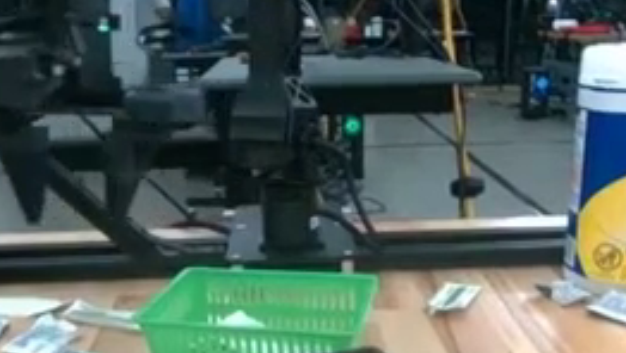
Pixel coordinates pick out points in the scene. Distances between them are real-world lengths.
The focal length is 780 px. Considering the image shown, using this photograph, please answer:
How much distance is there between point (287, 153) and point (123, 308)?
0.207 metres

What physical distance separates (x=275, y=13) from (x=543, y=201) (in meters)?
2.317

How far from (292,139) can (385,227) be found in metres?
0.181

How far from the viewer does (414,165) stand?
3.542 m

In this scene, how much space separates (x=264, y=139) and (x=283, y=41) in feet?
0.295

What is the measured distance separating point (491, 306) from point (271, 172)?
0.245 metres

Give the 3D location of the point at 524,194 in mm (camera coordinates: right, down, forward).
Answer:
(793, 72, 2930)

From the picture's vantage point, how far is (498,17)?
4.555 metres

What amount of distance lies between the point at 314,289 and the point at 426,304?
0.130 meters

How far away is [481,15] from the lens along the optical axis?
4567mm

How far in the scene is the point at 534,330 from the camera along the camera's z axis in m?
0.611

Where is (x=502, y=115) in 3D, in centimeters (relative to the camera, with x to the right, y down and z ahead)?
(111.0, -34.6, 461.6)

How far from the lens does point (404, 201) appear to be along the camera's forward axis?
288.0 centimetres

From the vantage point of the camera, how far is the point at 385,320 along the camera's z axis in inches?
24.99

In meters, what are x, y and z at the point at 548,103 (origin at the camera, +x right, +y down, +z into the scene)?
(1.325, -0.401, 4.456)

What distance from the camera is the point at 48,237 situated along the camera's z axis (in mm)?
827

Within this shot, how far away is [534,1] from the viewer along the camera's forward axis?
4.526 meters

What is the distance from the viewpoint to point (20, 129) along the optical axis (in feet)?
1.737
